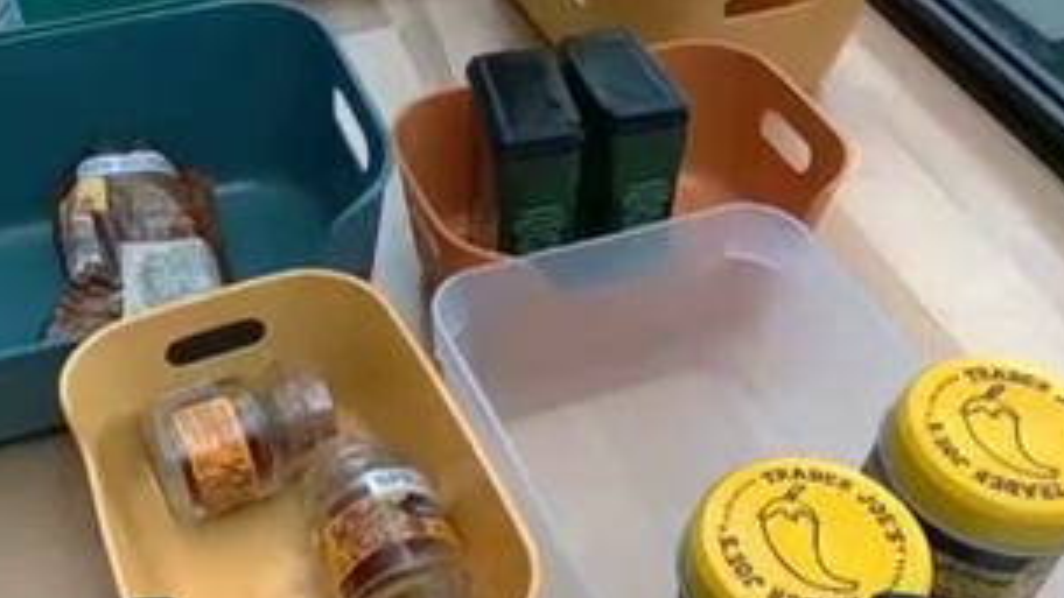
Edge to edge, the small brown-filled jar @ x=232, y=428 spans 4.0cm.
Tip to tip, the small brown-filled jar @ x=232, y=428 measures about 5.8cm.
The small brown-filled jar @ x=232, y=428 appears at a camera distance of 35.9cm.
